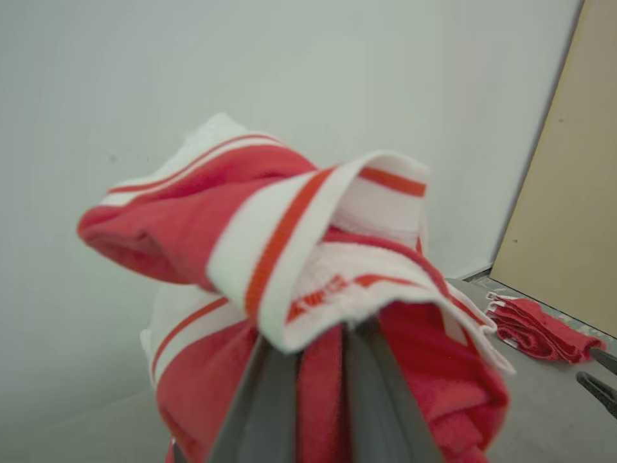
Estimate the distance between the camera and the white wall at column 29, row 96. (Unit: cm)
About 38.7 cm from the camera.
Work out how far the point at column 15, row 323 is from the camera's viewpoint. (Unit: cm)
Close to 46.9 cm.
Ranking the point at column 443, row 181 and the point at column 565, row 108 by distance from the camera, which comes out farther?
I'd go with the point at column 565, row 108.
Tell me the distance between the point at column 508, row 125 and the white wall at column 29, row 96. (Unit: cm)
Just about 126.7 cm.
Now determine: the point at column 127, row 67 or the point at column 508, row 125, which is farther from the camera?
The point at column 508, row 125 is deeper.
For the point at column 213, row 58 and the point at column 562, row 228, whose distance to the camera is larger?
The point at column 562, row 228 is the farther one.
